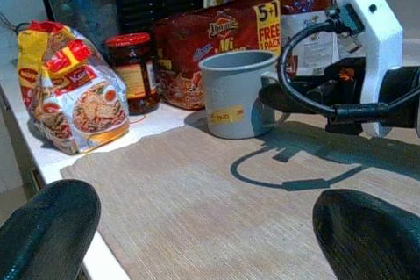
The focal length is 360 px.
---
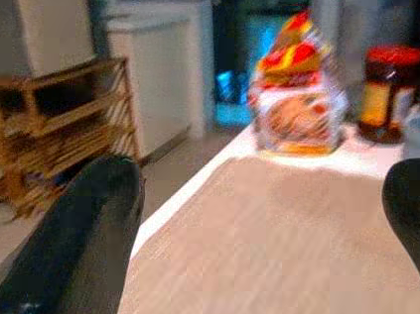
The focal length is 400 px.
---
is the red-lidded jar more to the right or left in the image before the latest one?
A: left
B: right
A
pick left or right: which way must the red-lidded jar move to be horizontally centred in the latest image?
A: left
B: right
A
